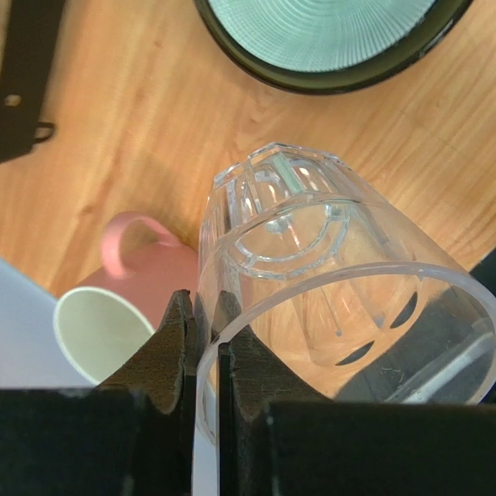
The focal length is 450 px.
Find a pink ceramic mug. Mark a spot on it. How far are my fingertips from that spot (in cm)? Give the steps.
Where the fingertips would meet: at (210, 309), depth: about 14.9 cm
Pink ceramic mug: at (85, 326), depth: about 31.4 cm
Forward = object depth - fingertip depth = 31.4 - 14.9 = 16.5 cm
Right of the fingertips: about -8.9 cm
Down from the fingertips: about 3.3 cm
Total distance = sqrt(forward^2 + right^2 + down^2) = sqrt(16.5^2 + (-8.9)^2 + 3.3^2) = 19.0 cm
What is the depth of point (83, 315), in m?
0.31
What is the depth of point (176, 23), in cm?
28.6
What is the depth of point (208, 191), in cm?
32.8
